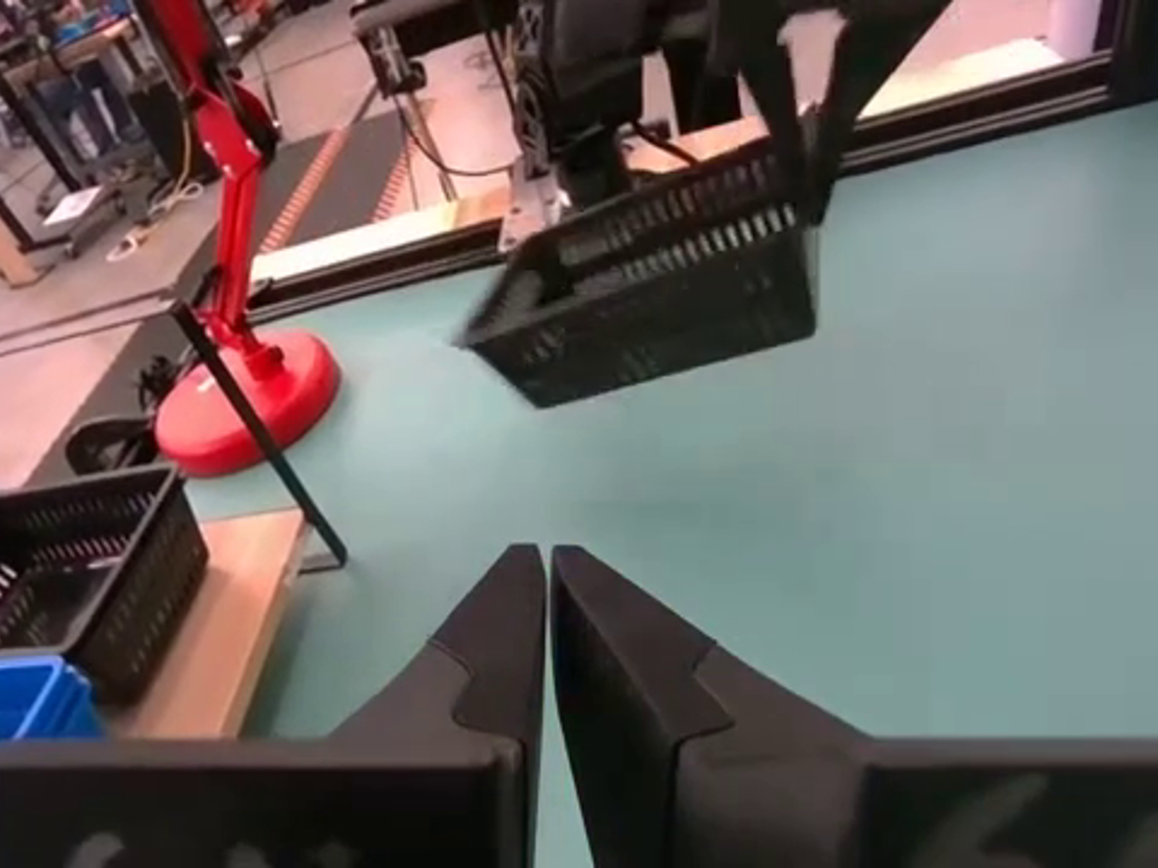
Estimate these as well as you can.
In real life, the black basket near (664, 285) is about 140 mm long.
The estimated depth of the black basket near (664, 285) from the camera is 312 mm.
